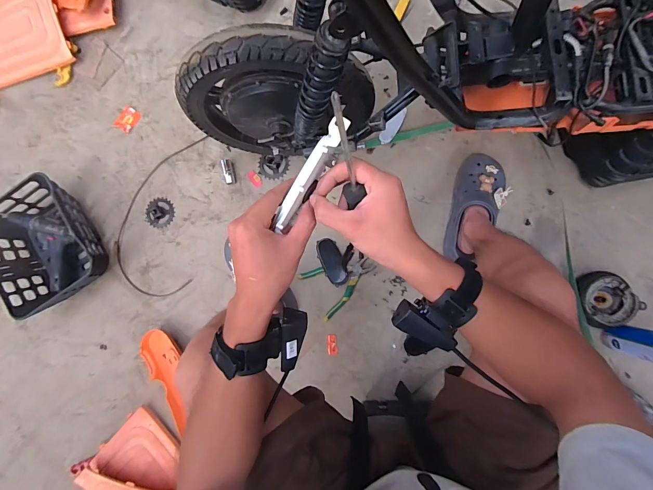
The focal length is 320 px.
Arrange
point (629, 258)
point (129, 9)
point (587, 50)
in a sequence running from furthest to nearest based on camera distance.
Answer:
point (129, 9), point (629, 258), point (587, 50)

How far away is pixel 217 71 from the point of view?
1.729 ft

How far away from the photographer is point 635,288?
78.3cm

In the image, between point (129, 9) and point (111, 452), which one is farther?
point (129, 9)

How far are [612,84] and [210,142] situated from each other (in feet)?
2.94

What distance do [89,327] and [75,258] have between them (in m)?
0.20

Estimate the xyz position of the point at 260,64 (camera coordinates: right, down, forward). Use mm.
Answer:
(-105, -285, 510)

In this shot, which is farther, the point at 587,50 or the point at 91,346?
the point at 91,346

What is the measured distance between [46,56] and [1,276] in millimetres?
663

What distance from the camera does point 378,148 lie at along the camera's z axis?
853 millimetres

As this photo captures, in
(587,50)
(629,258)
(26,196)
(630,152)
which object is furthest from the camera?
(26,196)

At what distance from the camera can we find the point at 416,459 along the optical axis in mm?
461

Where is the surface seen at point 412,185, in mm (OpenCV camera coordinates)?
(224, -156, 846)

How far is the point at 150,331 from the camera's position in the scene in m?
0.88

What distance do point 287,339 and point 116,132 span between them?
3.095 ft

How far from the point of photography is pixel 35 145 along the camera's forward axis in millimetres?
975

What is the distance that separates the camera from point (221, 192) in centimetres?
90.2

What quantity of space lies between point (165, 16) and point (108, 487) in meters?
1.33

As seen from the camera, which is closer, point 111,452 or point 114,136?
point 111,452

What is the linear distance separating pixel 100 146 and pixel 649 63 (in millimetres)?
1275

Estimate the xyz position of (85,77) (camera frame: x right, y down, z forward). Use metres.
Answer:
(-0.729, -0.506, 0.976)

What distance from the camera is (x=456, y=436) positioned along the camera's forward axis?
43.3cm

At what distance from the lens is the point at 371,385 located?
0.83 metres
